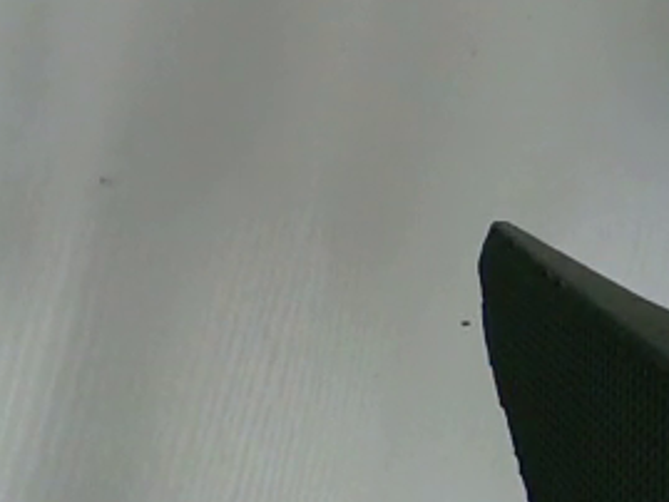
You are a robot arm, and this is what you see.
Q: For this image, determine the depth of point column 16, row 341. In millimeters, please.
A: 311 millimeters
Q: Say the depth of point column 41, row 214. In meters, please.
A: 0.309 meters
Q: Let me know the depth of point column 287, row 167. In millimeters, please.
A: 336 millimeters
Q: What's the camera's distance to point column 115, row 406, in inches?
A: 12.7 inches
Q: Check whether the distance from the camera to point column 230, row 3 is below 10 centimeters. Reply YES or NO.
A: NO
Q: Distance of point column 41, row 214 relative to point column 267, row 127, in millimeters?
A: 82 millimeters
